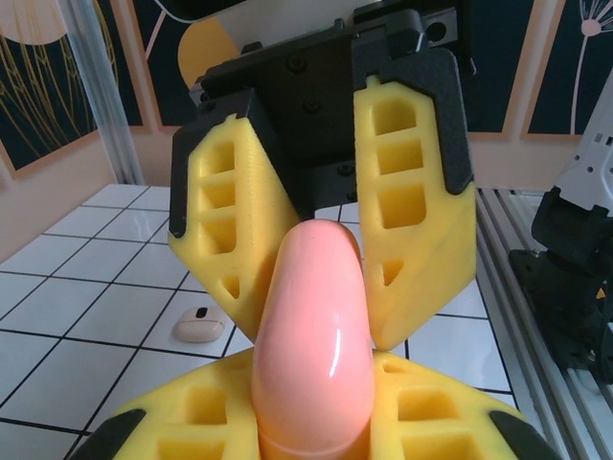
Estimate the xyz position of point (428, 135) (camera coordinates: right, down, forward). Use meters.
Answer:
(0.029, -0.023, 0.088)

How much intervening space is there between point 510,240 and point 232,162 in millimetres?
585

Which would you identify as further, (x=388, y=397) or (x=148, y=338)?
(x=148, y=338)

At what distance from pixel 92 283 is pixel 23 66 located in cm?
37.1

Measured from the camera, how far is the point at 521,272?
50.8 centimetres

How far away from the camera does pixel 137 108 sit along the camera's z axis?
771 millimetres

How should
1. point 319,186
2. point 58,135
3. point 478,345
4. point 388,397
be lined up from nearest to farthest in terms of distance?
point 388,397 → point 319,186 → point 478,345 → point 58,135

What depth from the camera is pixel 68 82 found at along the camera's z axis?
26.94 inches

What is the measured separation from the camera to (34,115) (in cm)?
61.9

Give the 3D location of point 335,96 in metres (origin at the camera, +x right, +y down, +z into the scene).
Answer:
(0.010, -0.045, 0.126)

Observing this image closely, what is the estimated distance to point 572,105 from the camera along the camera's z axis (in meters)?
0.634

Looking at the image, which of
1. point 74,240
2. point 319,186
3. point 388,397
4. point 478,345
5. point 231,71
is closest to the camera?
point 388,397

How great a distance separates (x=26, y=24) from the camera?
596 millimetres

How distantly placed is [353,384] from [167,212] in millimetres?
687

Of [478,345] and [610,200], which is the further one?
[478,345]

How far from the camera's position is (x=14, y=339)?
44.6 cm

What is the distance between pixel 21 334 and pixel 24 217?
0.809 ft

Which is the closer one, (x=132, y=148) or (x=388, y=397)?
(x=388, y=397)

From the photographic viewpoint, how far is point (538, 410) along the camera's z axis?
1.173ft

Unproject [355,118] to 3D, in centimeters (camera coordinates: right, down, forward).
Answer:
(1.3, -2.9, 9.6)

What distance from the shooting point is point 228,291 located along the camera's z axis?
9.4cm

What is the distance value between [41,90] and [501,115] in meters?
0.788
